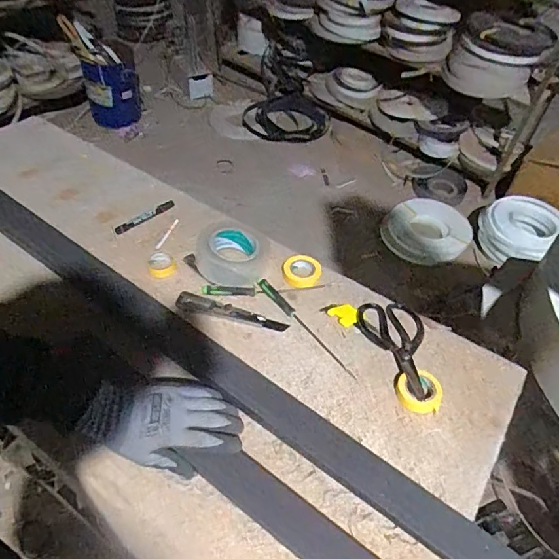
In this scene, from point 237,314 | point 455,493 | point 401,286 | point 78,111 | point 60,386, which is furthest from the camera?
point 78,111

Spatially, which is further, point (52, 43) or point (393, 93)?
point (393, 93)

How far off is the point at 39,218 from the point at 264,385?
56.4 cm

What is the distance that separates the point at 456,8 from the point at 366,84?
58.7cm

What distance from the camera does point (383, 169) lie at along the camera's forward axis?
2.59 meters

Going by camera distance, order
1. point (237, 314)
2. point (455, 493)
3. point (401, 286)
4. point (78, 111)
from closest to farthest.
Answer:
point (455, 493) < point (237, 314) < point (401, 286) < point (78, 111)

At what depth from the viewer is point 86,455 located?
59.0 cm

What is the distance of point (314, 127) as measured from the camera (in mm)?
2743

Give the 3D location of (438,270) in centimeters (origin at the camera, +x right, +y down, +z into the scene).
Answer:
(70.0, -4.2, 210.4)

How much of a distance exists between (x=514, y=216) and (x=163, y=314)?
1.94m

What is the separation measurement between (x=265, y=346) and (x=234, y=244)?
0.667ft

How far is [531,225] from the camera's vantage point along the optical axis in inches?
83.61

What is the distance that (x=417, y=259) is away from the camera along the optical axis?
2169 millimetres

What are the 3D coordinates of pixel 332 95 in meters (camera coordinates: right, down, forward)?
(0.305, -1.066, 2.760)

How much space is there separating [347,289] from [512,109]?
2.03 meters

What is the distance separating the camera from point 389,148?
2.64m

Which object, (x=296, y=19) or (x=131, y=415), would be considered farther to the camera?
(x=296, y=19)

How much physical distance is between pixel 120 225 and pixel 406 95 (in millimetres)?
2137

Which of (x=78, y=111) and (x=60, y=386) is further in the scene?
(x=78, y=111)

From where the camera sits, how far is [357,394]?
690mm

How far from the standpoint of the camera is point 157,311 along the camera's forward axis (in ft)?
2.34

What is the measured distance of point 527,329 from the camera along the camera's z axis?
0.88 metres

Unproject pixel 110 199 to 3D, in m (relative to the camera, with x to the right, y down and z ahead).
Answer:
(-0.328, -0.154, 0.925)
